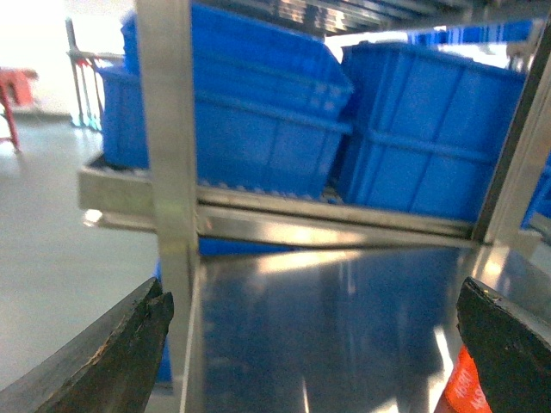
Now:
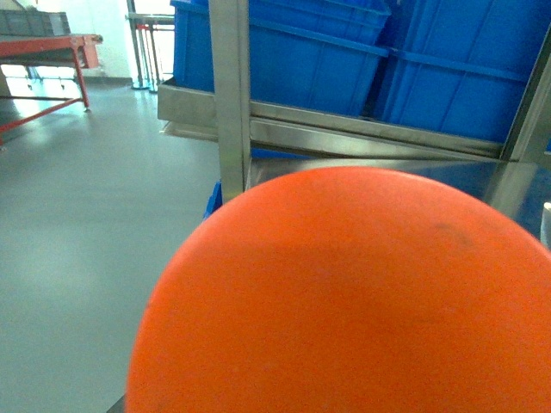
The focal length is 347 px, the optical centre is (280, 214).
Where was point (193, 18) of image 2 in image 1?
[125, 90]
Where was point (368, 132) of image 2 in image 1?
[335, 217]
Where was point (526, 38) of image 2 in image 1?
[492, 120]
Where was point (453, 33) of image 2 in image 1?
[420, 113]
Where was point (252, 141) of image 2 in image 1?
[200, 234]
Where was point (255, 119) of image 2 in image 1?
[203, 209]
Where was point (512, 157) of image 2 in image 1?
[485, 240]
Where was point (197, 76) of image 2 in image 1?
[133, 150]
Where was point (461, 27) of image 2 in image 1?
[429, 108]
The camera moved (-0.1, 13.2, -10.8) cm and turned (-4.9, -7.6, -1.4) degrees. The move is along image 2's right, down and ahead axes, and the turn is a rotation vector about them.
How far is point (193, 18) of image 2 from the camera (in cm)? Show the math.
Same point in image 1: (125, 90)
Lens distortion: small
Without the rotation = (125, 90) rotated by (4.9, 7.6, 1.4) degrees = (176, 59)
Disparity in y = 59 - 18 = 41 px
Pixels from centre = 59 - 214 = -155 px
Depth = (focal length * move down - pixels from centre * move ahead) / disparity = (347 * 13.2 - (-155) * (-10.8)) / 41 = (4580.4 - 1674) / 41 = 2906.4 / 41 = 70.9 cm
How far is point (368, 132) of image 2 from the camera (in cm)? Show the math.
Same point in image 1: (335, 217)
Lens distortion: small
Without the rotation = (335, 217) rotated by (4.9, 7.6, 1.4) degrees = (384, 189)
Disparity in y = 189 - 132 = 57 px
Pixels from centre = 189 - 214 = -25 px
Depth = (focal length * move down - pixels from centre * move ahead) / disparity = (347 * 13.2 - (-25) * (-10.8)) / 57 = (4580.4 - 270) / 57 = 4310.4 / 57 = 75.6 cm
